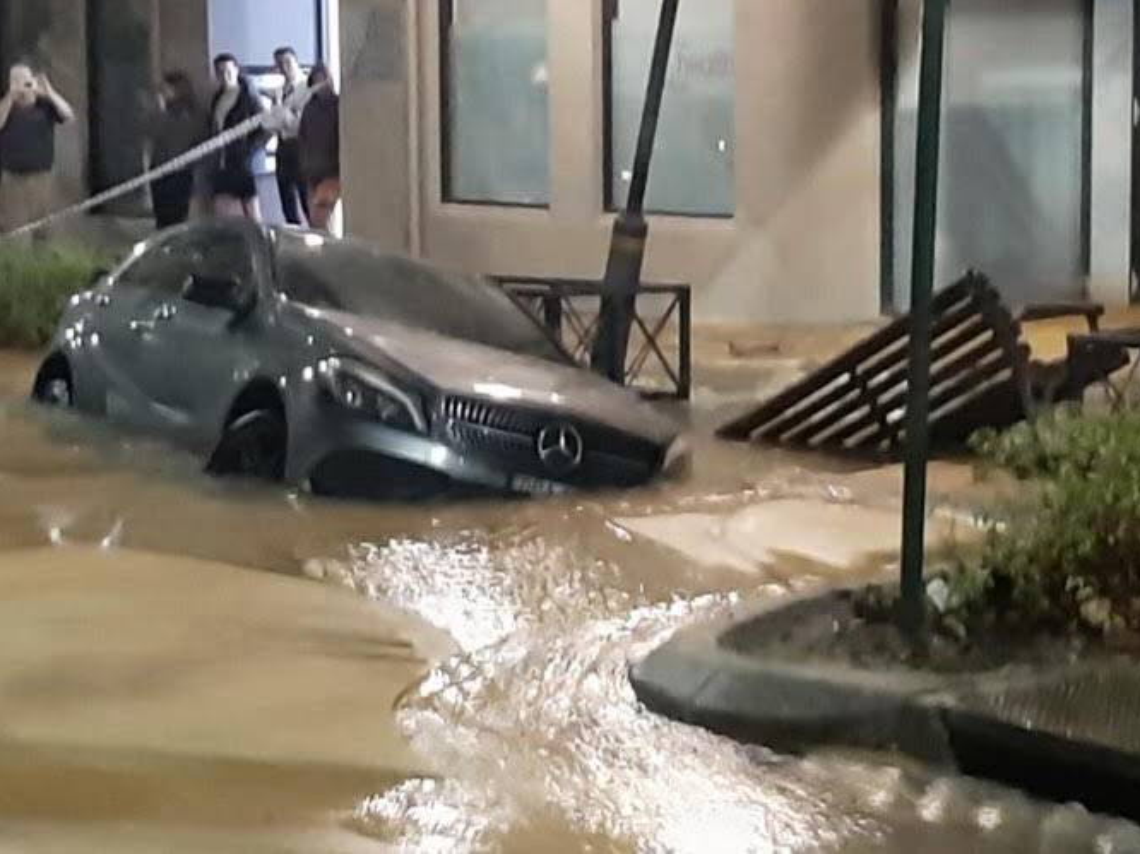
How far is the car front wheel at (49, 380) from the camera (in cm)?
1455.5
